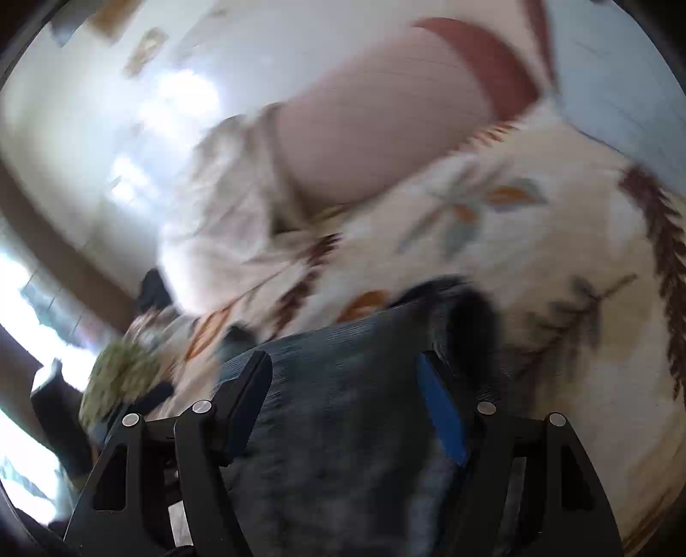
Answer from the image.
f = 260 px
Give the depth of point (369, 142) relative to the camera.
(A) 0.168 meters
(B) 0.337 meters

B

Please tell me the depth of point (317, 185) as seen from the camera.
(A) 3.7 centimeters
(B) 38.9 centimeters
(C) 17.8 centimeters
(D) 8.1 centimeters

B

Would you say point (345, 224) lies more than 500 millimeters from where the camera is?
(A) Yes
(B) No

B

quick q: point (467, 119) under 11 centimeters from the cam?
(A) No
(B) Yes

A

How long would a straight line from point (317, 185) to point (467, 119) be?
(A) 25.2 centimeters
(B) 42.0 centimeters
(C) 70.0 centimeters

A

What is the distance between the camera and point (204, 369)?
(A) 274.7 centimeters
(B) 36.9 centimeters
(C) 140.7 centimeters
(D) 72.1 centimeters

B

